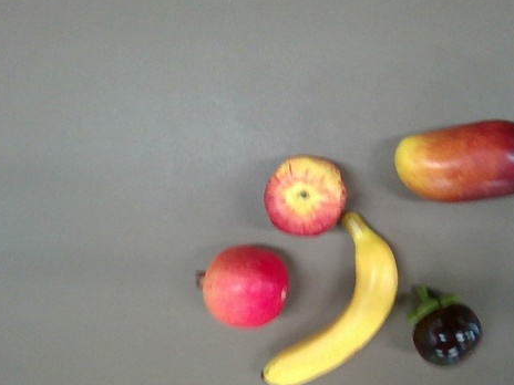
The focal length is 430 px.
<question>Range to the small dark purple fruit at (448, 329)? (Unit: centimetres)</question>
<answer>Around 37.1 centimetres</answer>
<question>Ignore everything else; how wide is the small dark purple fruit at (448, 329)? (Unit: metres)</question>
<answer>Around 0.062 metres</answer>
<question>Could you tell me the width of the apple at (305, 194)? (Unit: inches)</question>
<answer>Around 2.7 inches</answer>
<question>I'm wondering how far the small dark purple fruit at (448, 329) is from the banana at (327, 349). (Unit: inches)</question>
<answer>Around 4.4 inches</answer>
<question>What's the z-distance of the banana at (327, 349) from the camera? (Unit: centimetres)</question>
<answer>Around 40.6 centimetres</answer>
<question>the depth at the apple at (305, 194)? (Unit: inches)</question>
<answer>Around 13.9 inches</answer>
